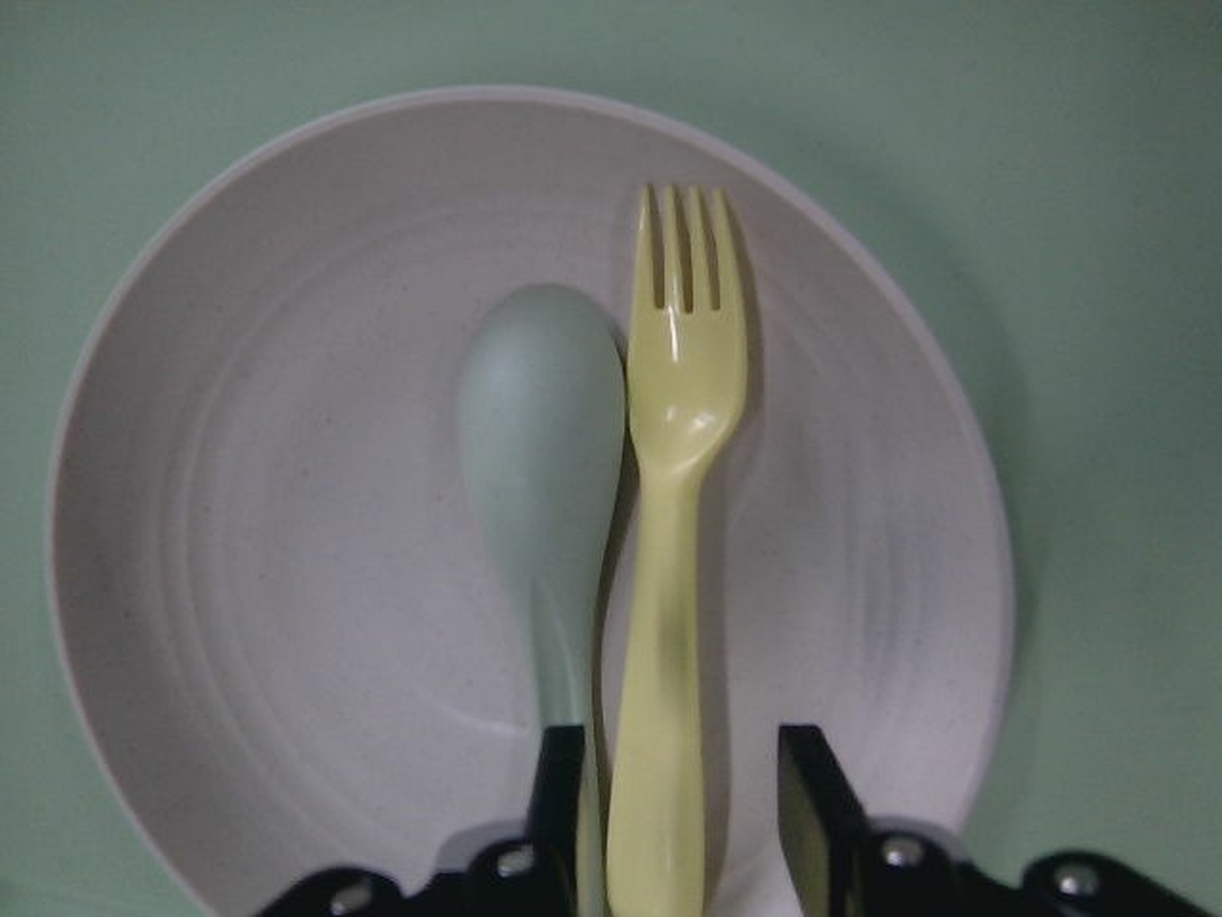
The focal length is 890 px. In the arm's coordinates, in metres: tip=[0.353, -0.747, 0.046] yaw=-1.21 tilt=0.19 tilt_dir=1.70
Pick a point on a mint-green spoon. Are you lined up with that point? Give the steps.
Mint-green spoon: pixel (541, 392)
Where the gripper would land: (693, 736)
Offset right in the image ≈ -0.028 m
Offset up in the image ≈ 0.071 m
Image right, in the arm's axes = (cos(yaw), sin(yaw)) = (cos(-1.21), sin(-1.21)) = (0.353, -0.936)
Image up, in the arm's axes = (-sin(yaw), cos(yaw)) = (0.936, 0.353)
Move = offset right · image right + offset up · image up = -0.028 · (0.353, -0.936) + 0.071 · (0.936, 0.353) = (0.057, 0.051) m
Goal = tip + move = (0.353, -0.747) + (0.057, 0.051) = (0.410, -0.696) m
Length of the move = √(0.057² + 0.051²) = 0.076 m
Lined up (within 0.02 m)? 0.076 ≥ 0.02, so no
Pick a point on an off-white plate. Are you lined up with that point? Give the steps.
Off-white plate: pixel (294, 658)
Where the gripper would land: (693, 736)
Offset right in the image ≈ -0.095 m
Offset up in the image ≈ 0.010 m
Image right, in the arm's axes = (cos(yaw), sin(yaw)) = (cos(-1.21), sin(-1.21)) = (0.353, -0.936)
Image up, in the arm's axes = (-sin(yaw), cos(yaw)) = (0.936, 0.353)
Move = offset right · image right + offset up · image up = -0.095 · (0.353, -0.936) + 0.010 · (0.936, 0.353) = (-0.024, 0.092) m
Goal = tip + move = (0.353, -0.747) + (-0.024, 0.092) = (0.329, -0.655) m
Length of the move = √((-0.024)² + 0.092²) = 0.095 m
Lined up (within 0.02 m)? 0.095 ≥ 0.02, so no
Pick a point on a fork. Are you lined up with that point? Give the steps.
Fork: pixel (684, 339)
Where the gripper would land: (693, 736)
Offset right in the image ≈ 0.000 m
Offset up in the image ≈ 0.081 m
Image right, in the arm's axes = (cos(yaw), sin(yaw)) = (cos(-1.21), sin(-1.21)) = (0.353, -0.936)
Image up, in the arm's axes = (-sin(yaw), cos(yaw)) = (0.936, 0.353)
Move = offset right · image right + offset up · image up = 0.000 · (0.353, -0.936) + 0.081 · (0.936, 0.353) = (0.076, 0.029) m
Goal = tip + move = (0.353, -0.747) + (0.076, 0.029) = (0.429, -0.718) m
Length of the move = √(0.076² + 0.029²) = 0.081 m
Lined up (within 0.02 m)? 0.081 ≥ 0.02, so no
